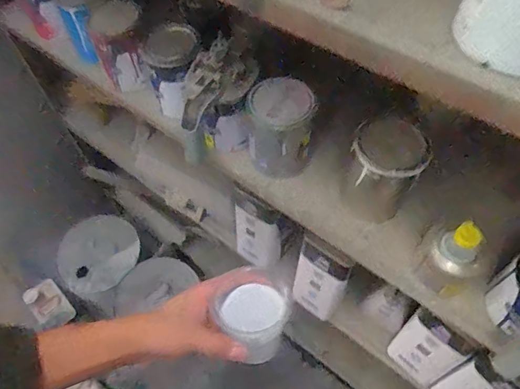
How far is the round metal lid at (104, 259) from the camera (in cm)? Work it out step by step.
Opposite edges: (56, 254), (139, 254)
Physical size: about 26.5 cm
Apparent size = 139 - 56 = 83 px
Focal length: about 420 px
Depth = focal length * physical size / apparent size = 420 * 26.5 / 83 = 134.1 cm
